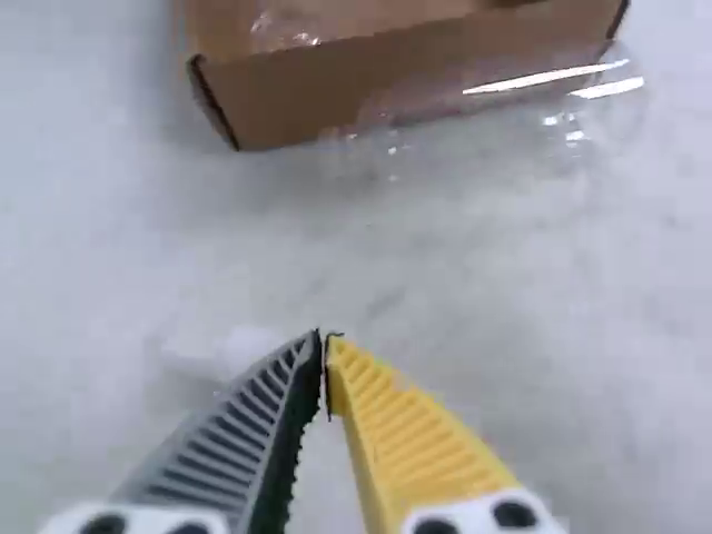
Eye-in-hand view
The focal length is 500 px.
Question: If I'm looking through this camera, how far away is the cardboard box near x=367, y=78?
Answer: approx. 19.4 cm

Question: How far is the spot at pixel x=460, y=107 from where the picture was taken?
Answer: approx. 21.7 cm

Question: For my depth test, please say which of the spot at pixel x=374, y=305 and the spot at pixel x=422, y=468 is the farther object.
Answer: the spot at pixel x=374, y=305

Question: In this picture, how far from the camera is the spot at pixel x=225, y=439?
Answer: approx. 9.3 cm

Question: How far is the spot at pixel x=25, y=261 from where the picture was taken?
Answer: approx. 20.1 cm

Question: I'd like to know the distance between the cardboard box near x=367, y=78 and the spot at pixel x=225, y=439.
Answer: approx. 14.8 cm

Question: How far off is the spot at pixel x=433, y=176 from whoever took this picture?
Answer: approx. 20.6 cm

